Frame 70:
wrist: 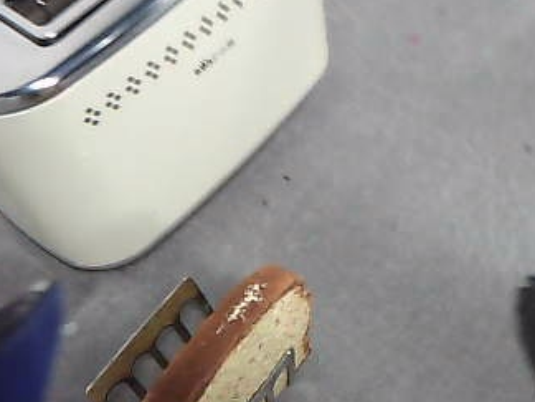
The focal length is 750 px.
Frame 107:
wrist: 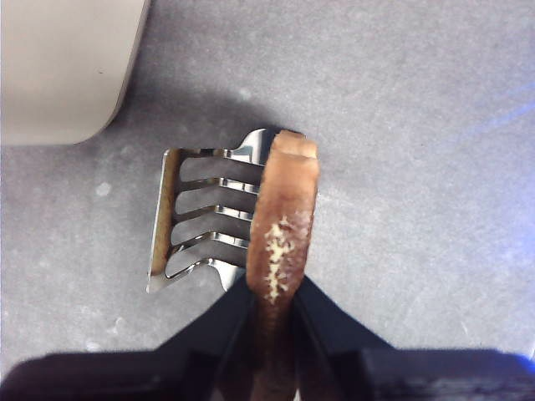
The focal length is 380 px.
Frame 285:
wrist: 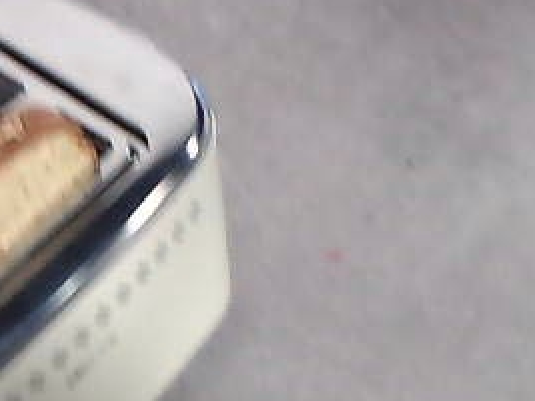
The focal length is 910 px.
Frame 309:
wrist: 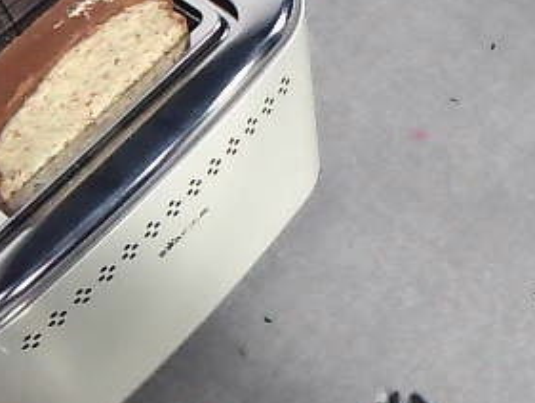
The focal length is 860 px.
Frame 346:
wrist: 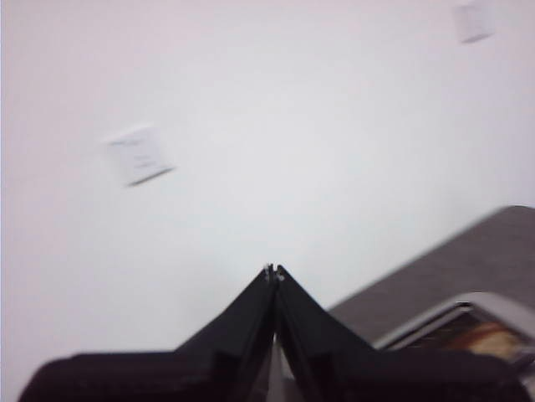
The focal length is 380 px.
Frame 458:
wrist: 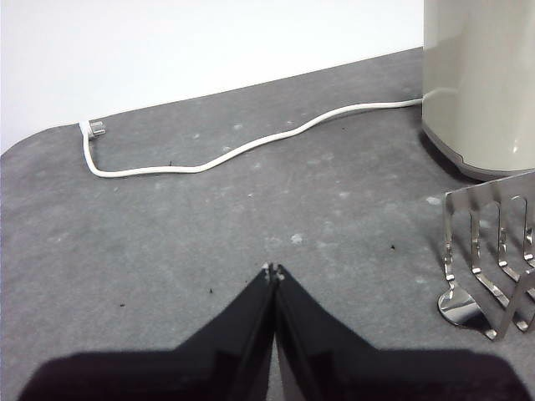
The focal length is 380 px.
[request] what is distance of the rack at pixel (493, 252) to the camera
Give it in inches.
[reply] 10.6 inches.
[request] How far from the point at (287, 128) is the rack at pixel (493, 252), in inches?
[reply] 12.6 inches.
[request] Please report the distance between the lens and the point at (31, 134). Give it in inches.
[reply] 27.9 inches.
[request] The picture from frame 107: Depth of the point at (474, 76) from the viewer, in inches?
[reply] 8.5 inches.
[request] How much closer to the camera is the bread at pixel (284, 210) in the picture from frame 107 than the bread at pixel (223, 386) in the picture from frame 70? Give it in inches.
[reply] 8.9 inches.
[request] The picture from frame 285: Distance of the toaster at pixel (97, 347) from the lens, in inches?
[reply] 16.2 inches.
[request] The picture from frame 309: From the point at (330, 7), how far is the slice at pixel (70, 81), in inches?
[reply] 13.0 inches.
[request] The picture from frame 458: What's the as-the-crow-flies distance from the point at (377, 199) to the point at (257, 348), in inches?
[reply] 10.9 inches.
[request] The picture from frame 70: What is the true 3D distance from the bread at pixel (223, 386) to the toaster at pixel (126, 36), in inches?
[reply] 6.7 inches.
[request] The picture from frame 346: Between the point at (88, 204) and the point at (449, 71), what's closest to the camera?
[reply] The point at (88, 204).
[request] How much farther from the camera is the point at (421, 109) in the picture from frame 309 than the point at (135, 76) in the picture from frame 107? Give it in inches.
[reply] 12.7 inches.
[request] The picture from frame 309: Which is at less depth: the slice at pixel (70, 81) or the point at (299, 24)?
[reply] The slice at pixel (70, 81).
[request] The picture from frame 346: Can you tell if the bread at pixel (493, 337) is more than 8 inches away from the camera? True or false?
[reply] True.
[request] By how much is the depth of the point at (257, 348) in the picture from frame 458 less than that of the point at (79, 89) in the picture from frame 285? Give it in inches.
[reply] 13.4 inches.
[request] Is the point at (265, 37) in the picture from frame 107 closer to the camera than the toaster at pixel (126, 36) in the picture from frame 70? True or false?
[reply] True.
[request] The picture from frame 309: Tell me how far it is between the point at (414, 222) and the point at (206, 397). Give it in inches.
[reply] 6.5 inches.
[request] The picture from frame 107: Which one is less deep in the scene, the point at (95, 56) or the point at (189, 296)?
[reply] The point at (95, 56).
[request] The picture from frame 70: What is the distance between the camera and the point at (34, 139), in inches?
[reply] 14.5 inches.
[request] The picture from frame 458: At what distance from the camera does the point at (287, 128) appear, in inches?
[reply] 20.6 inches.
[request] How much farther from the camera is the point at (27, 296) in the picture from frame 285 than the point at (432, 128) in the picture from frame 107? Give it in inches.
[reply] 5.6 inches.
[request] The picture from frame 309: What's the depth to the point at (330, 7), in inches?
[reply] 24.8 inches.
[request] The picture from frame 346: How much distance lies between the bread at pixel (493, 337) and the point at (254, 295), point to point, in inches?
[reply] 20.1 inches.
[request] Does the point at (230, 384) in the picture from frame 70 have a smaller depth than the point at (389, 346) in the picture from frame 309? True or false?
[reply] True.
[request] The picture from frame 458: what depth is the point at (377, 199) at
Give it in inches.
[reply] 13.7 inches.
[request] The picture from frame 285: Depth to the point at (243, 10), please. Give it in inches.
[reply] 28.0 inches.
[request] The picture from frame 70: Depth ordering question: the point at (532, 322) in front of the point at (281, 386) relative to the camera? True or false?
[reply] True.
